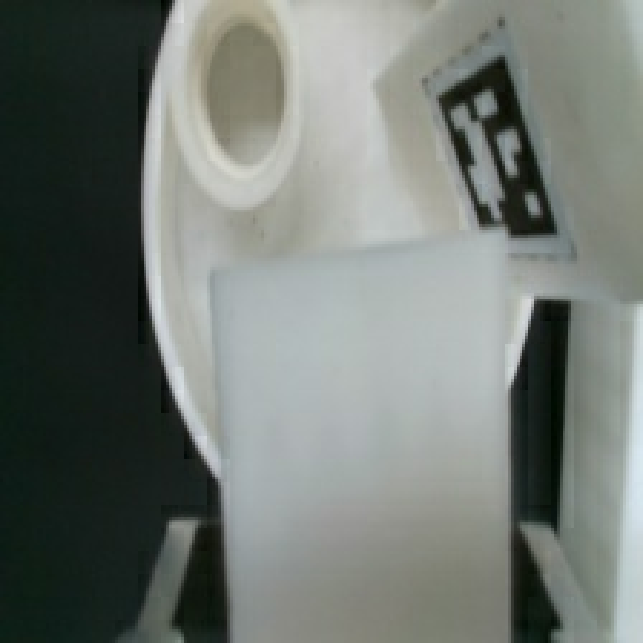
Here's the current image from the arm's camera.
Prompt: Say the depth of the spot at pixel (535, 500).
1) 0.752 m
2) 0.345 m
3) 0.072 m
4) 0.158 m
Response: 4

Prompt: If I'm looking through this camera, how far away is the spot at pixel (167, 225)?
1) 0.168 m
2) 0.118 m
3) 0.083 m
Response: 2

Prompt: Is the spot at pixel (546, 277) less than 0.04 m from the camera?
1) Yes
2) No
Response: 2

